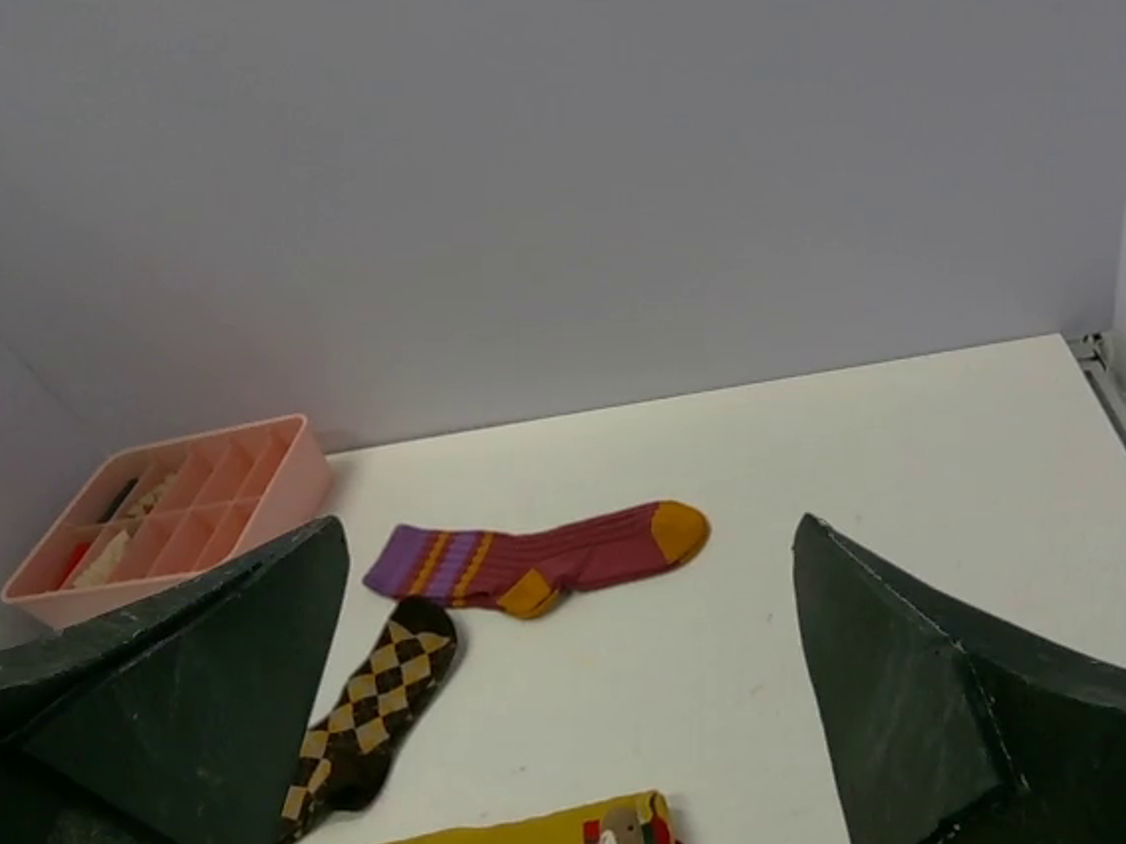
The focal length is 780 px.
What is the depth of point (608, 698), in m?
0.60
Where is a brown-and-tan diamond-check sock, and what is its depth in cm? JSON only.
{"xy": [350, 745], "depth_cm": 63.0}
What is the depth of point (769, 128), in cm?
64.8
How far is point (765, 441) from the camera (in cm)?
75.4
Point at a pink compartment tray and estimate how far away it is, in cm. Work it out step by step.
Position in the image: (209, 497)
Edges: (11, 578), (316, 444)
Span in the image = √((316 − 11)² + (578 − 444)²) = 333 px
True span ≈ 35.4 cm
Distance = focal length × true span / span in the image = 780 × 35.4 / 333 = 82.9 cm
